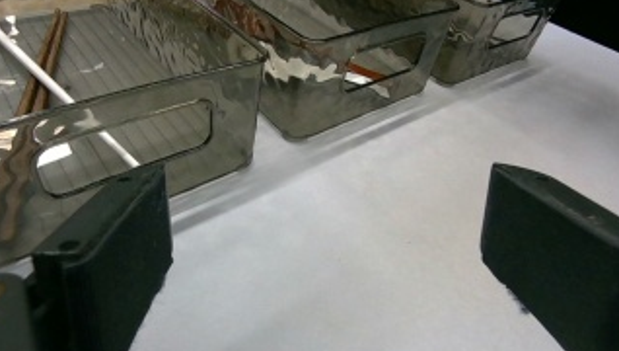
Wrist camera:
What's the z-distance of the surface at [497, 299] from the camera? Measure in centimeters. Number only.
22
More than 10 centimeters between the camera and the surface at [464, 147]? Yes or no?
Yes
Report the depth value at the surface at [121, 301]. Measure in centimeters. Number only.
7
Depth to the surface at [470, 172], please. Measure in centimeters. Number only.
30
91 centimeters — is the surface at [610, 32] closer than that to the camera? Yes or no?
Yes
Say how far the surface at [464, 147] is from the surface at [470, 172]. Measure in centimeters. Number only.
3
